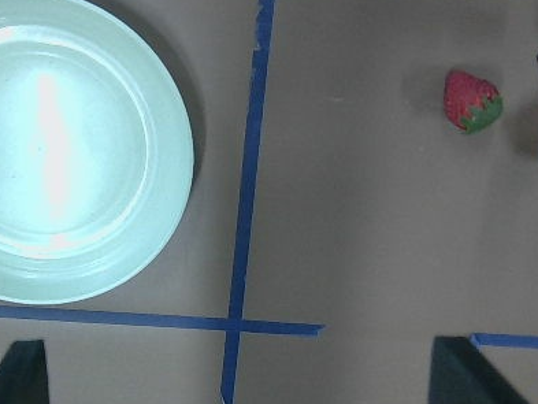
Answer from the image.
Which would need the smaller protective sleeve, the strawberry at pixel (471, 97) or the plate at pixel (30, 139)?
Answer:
The strawberry.
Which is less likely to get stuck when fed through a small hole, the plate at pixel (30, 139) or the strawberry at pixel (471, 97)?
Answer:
The strawberry.
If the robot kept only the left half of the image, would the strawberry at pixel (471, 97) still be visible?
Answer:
No.
